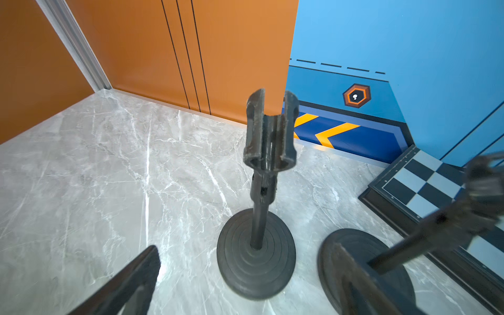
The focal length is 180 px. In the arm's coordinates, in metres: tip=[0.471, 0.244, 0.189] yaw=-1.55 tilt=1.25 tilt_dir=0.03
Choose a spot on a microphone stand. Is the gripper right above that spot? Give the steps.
Microphone stand: at (259, 197)
Where the gripper would land: (248, 305)
Gap right in the picture ≈ 0.010 m
Gap up in the picture ≈ 0.054 m
Picture right, in the arm's axes = (cos(yaw), sin(yaw)) = (cos(-1.55), sin(-1.55)) = (0.021, -1.000)
Picture up, in the arm's axes = (-sin(yaw), cos(yaw)) = (1.000, 0.021)
Move = gap right * picture right + gap up * picture up = 0.010 * (0.021, -1.000) + 0.054 * (1.000, 0.021) = (0.054, -0.009) m
Goal = tip + move = (0.471, 0.244) + (0.054, -0.009) = (0.525, 0.235) m
Length of the move = sqrt(0.054^2 + (-0.009)^2) = 0.055 m
Lined up (within 0.02 m)? 0.055 >= 0.02, so no
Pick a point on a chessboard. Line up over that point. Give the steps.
Chessboard: at (425, 185)
Where the gripper would land: (248, 305)
Gap right in the picture ≈ 0.288 m
Gap up in the picture ≈ 0.141 m
Picture right, in the arm's axes = (cos(yaw), sin(yaw)) = (cos(-1.55), sin(-1.55)) = (0.021, -1.000)
Picture up, in the arm's axes = (-sin(yaw), cos(yaw)) = (1.000, 0.021)
Move = gap right * picture right + gap up * picture up = 0.288 * (0.021, -1.000) + 0.141 * (1.000, 0.021) = (0.147, -0.285) m
Goal = tip + move = (0.471, 0.244) + (0.147, -0.285) = (0.618, -0.041) m
Length of the move = sqrt(0.147^2 + (-0.285)^2) = 0.321 m
Lined up before moving (within 0.02 m)? 0.321 >= 0.02, so no
